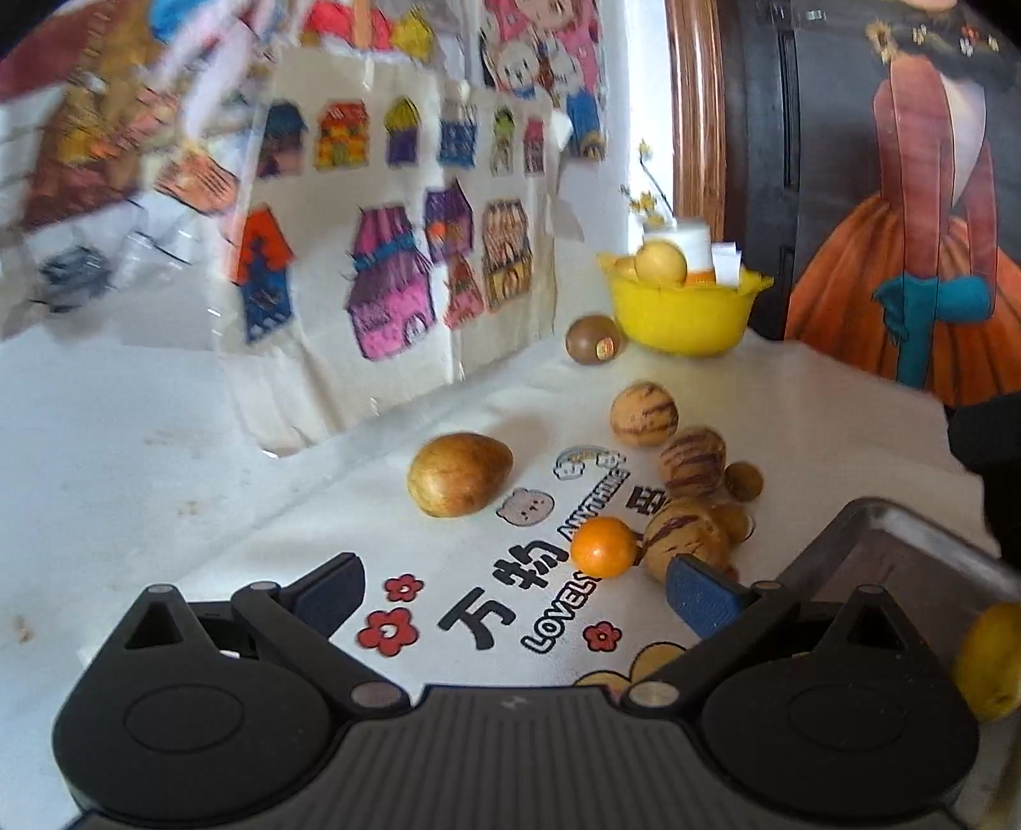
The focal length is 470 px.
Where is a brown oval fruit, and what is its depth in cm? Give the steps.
Position in the image: (460, 474)
Edges: (407, 475), (510, 475)
Size in pixels = 510 - 407 = 103 px
Real size: about 6.6 cm
Distance = focal length * real size / size in pixels = 470 * 6.6 / 103 = 30.1 cm
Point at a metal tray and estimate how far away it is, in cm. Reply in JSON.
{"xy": [894, 511], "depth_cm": 25.6}
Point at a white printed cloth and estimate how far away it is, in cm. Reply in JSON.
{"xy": [798, 409], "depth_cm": 41.8}
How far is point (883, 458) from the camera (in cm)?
33.4
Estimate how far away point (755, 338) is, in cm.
59.6
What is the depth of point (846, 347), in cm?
70.5
